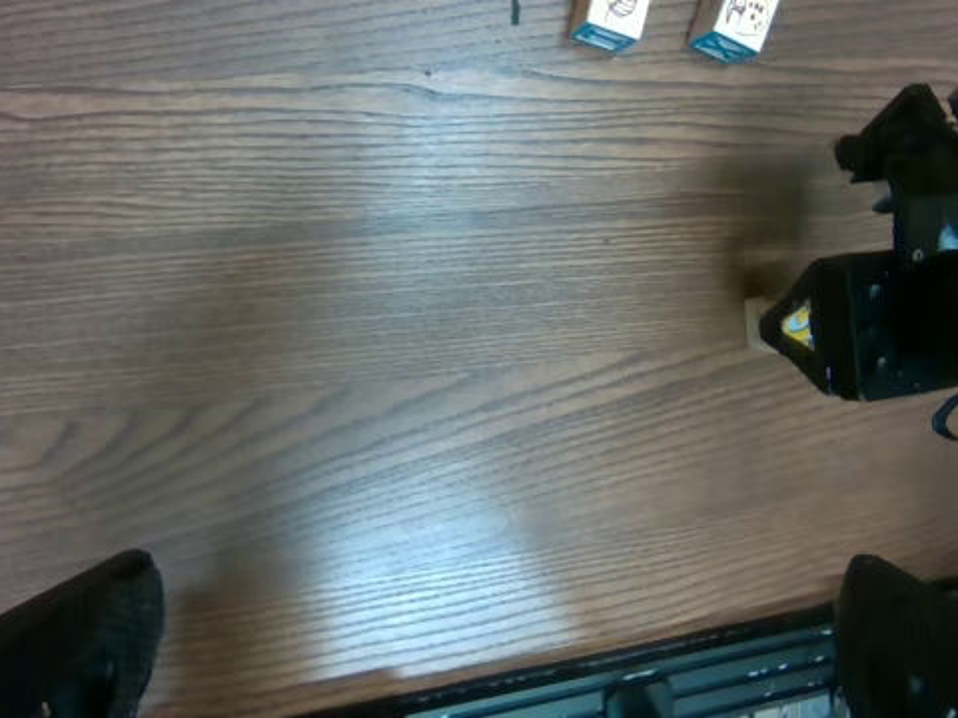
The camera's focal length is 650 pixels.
The forward distance from the fingertips along the approach axis to the blue-print block at [713, 42] is 32 centimeters.
In tool coordinates, the vertical delta from the gripper's pointing axis to the blue-print block at [713, 42] is 7 centimeters up.
